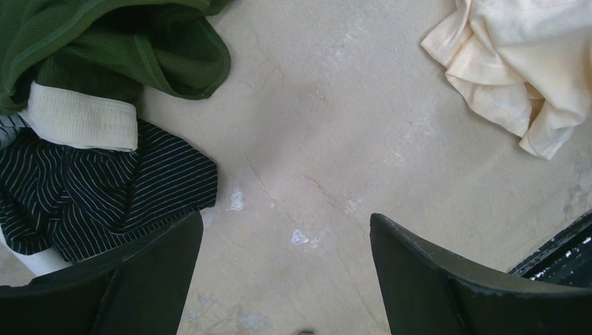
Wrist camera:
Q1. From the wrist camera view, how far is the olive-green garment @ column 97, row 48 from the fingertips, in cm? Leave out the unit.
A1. 16.7

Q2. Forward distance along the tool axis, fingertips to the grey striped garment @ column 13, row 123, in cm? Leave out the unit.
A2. 10.1

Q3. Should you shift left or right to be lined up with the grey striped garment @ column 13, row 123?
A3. left

